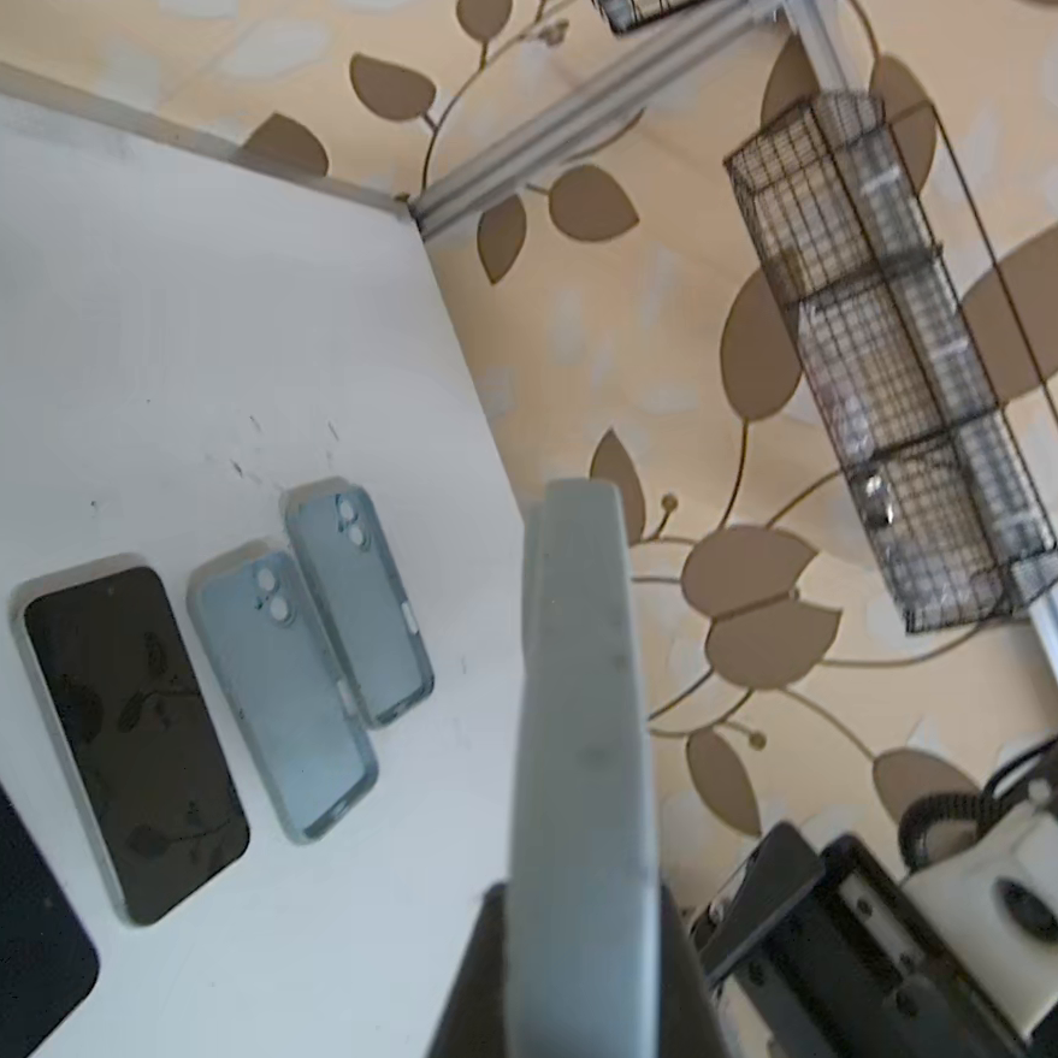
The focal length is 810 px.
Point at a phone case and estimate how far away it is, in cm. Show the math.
Location: (337, 539)
Edge pixels: (320, 492), (403, 713)
Size in pixels = sqrt((403 - 320)^2 + (713 - 492)^2) = 236 px
Actual size: about 15.0 cm
Distance = focal length * actual size / size in pixels = 810 * 15.0 / 236 = 51.5 cm
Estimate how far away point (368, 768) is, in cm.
50.3
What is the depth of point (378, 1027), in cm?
44.6
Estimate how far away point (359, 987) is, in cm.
44.5
